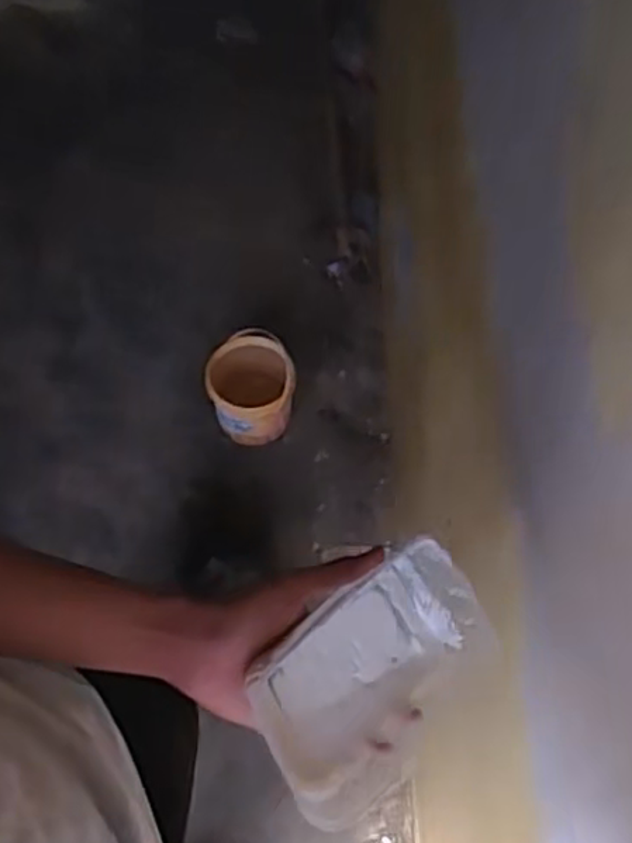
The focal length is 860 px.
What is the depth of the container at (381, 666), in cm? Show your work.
Edge pixels: (471, 585), (282, 776)
True span ≈ 17.2 cm
Apparent span = √((471 − 282)² + (776 − 585)²) = 269 px
Depth = focal length × true span ÷ apparent span = 860 × 17.2 ÷ 269 = 55.0 cm
